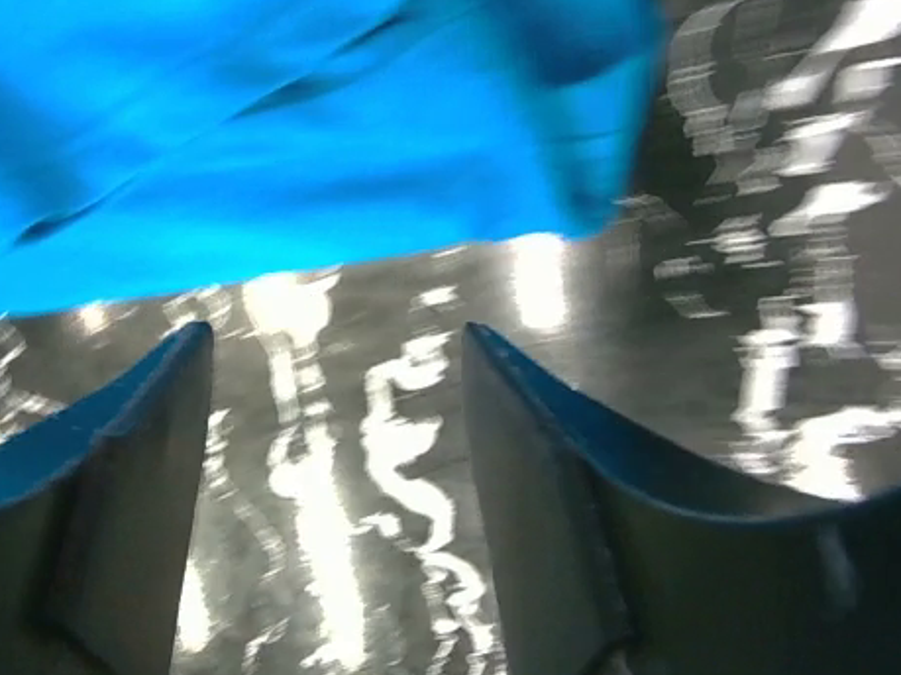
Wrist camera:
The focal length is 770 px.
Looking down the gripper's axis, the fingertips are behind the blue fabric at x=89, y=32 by 10.5 centimetres.
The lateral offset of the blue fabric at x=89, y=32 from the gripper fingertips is 7.0 centimetres left.
